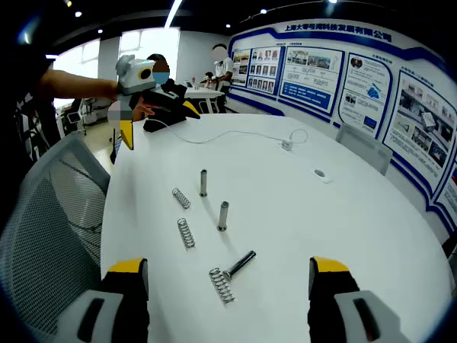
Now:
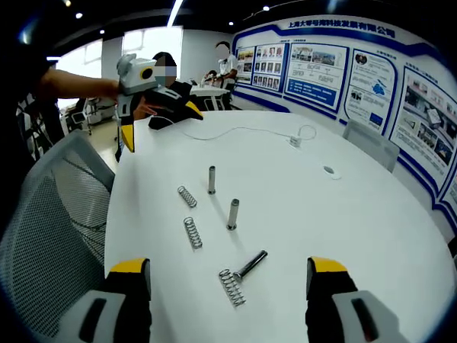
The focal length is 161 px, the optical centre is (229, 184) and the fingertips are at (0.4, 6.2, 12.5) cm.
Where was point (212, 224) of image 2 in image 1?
[203, 225]
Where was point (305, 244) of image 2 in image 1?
[293, 245]
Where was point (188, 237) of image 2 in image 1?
[181, 237]
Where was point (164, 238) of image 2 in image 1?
[159, 239]
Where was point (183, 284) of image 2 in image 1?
[176, 282]
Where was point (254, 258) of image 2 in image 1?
[242, 258]
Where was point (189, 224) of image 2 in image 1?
[182, 225]
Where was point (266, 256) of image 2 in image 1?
[254, 256]
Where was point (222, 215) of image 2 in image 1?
[213, 216]
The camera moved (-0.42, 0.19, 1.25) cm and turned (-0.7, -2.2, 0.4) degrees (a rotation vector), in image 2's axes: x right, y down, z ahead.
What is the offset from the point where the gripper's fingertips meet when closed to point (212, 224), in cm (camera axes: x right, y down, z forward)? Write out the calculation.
Match in image 1: (203, 225)
Lens distortion: small
Without the rotation = (203, 225) rotated by (0.7, 2.2, -0.4) degrees = (210, 223)
Shift in x = 210 − 212 = -2 px, too small to triangulate
Estimated depth ≈ 25.8 cm
Right of the camera = (x − centre x) × depth / focal length = (212 − 229) × 25.8 / 161 = -2.7 cm
Down from the camera = (y − centre y) × depth / focal length = (224 − 184) × 25.8 / 161 = 6.4 cm
Offset = (right, down, depth) − fingertips = (-2.7, 6.4, 25.8) − (0.4, 6.2, 12.5) = (-3.1, 0.2, 13.3) cm
Between the fingers? no
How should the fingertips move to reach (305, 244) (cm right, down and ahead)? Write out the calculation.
Match in image 1: (293, 245)
Lens distortion: too large to triangulate
Estimated depth ≈ 23.6 cm
Right of the camera ≈ 12.8 cm
Down from the camera ≈ 10.0 cm
Offset = (right, down, depth) − fingertips = (12.8, 10.0, 23.6) − (0.4, 6.2, 12.5) = (12.4, 3.8, 11.1) cm
Between the fingers? no
